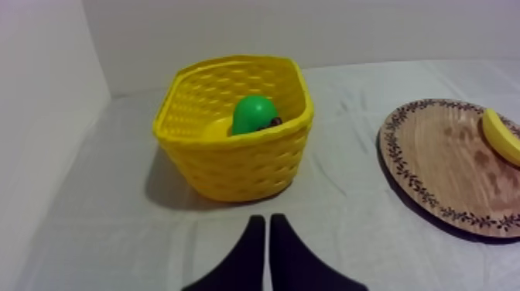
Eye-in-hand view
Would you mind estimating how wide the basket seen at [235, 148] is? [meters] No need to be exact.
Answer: Approx. 0.18m.
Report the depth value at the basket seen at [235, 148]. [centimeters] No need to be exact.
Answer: Approx. 31cm.
